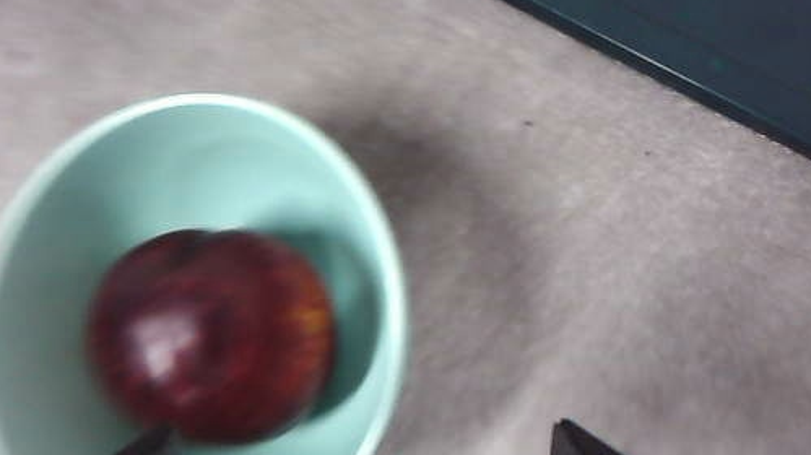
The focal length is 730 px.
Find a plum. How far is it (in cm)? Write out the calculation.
Location: (213, 333)
Edges: (85, 338), (335, 338)
Apparent size = 335 - 85 = 250 px
True size ≈ 6.5 cm
Depth = focal length × true size / apparent size = 730 × 6.5 / 250 = 19.0 cm
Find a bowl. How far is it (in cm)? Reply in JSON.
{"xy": [44, 225], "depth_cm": 19.4}
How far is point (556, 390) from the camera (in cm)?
20.3
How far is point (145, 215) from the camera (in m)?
0.21
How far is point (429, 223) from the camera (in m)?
0.22
